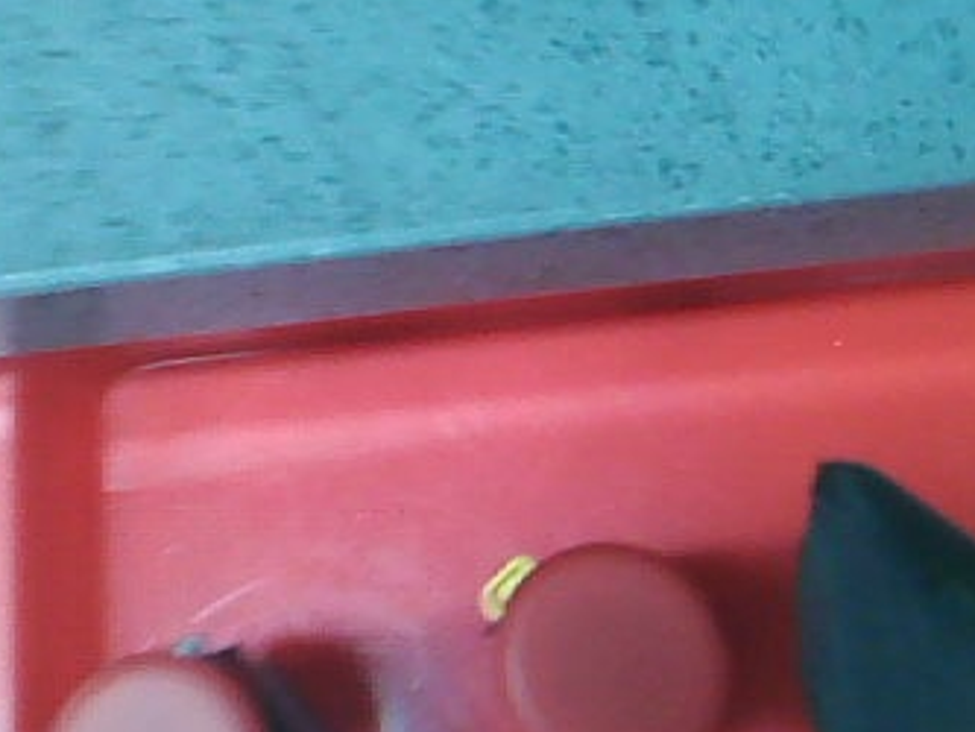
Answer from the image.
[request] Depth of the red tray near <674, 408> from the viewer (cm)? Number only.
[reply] 31.5
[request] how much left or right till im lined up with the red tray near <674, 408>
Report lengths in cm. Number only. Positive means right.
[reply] 6.4
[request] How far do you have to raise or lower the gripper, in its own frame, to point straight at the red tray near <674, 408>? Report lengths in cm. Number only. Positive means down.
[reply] 8.3
